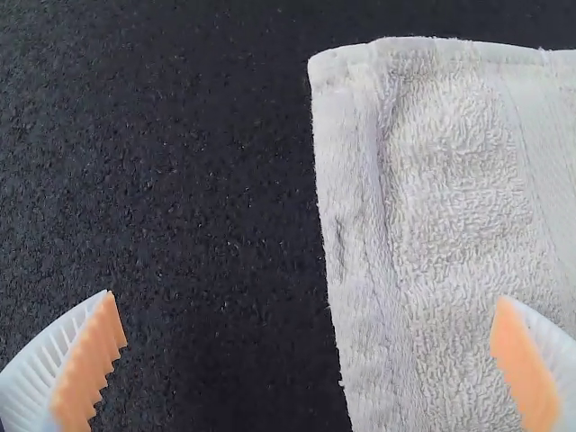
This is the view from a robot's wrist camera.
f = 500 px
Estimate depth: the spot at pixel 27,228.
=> about 13.5 cm
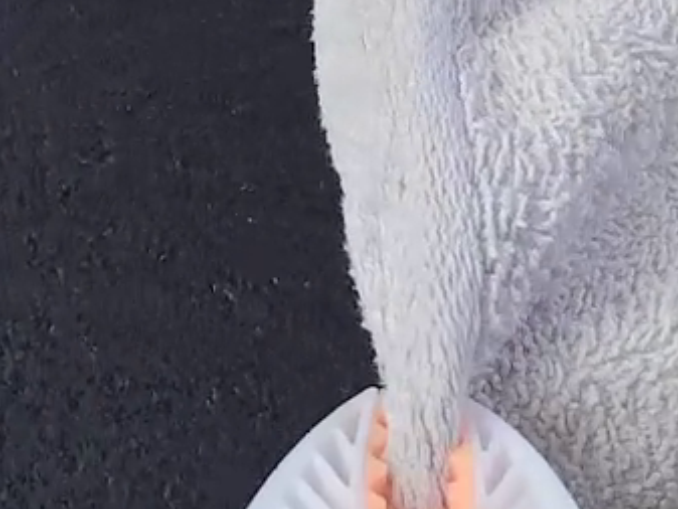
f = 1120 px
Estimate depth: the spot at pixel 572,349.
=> about 13.8 cm
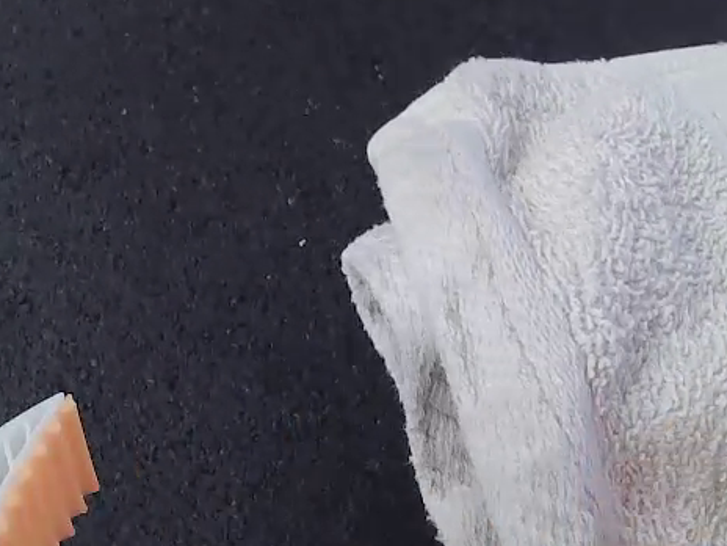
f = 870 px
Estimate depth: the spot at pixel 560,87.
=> about 14.7 cm
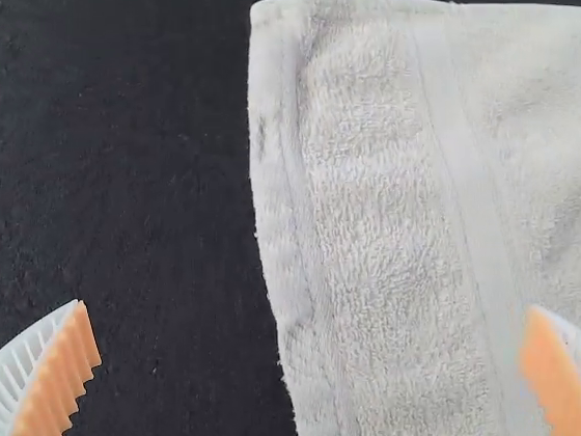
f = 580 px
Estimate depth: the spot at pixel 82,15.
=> about 21.9 cm
